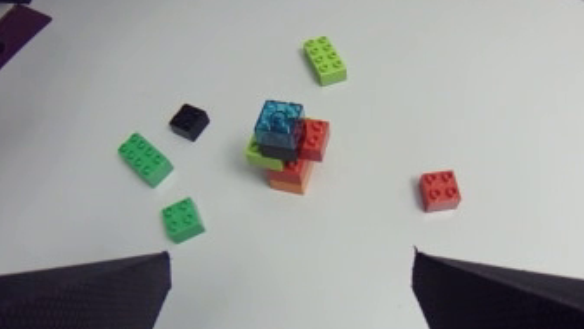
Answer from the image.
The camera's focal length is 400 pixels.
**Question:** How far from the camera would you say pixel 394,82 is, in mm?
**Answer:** 435 millimetres.

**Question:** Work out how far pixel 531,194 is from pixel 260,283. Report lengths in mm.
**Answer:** 274 millimetres.

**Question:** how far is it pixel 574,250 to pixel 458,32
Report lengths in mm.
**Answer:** 315 millimetres.

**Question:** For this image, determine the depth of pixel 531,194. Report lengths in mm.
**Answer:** 339 millimetres.

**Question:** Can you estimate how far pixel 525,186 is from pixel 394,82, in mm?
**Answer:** 188 millimetres.

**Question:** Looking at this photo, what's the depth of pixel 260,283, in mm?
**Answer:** 332 millimetres.

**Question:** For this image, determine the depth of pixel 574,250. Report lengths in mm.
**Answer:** 301 millimetres.

